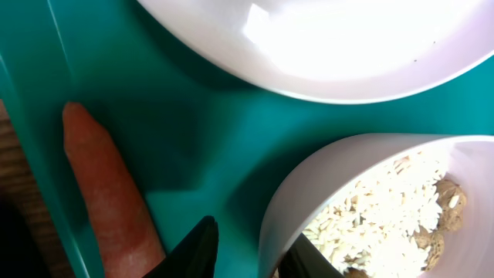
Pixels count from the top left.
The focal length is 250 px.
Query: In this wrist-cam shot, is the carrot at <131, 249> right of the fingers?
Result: No
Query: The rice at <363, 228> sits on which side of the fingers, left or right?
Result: Right
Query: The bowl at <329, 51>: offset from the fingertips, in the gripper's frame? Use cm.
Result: Right: 3.2 cm, then up: 6.1 cm, then forward: 3.0 cm
